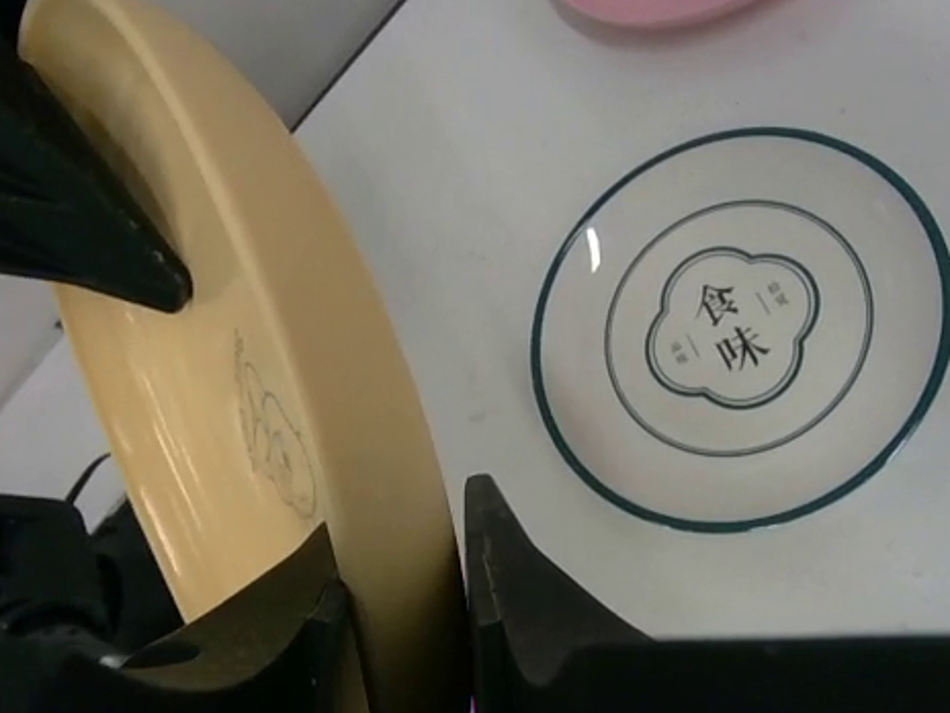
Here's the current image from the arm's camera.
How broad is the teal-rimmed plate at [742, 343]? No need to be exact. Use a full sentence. In reality, the teal-rimmed plate at [742, 343] is 181 mm wide.
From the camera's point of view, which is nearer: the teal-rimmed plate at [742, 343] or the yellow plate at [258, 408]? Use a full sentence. Out of the teal-rimmed plate at [742, 343] and the yellow plate at [258, 408], closest to the camera is the yellow plate.
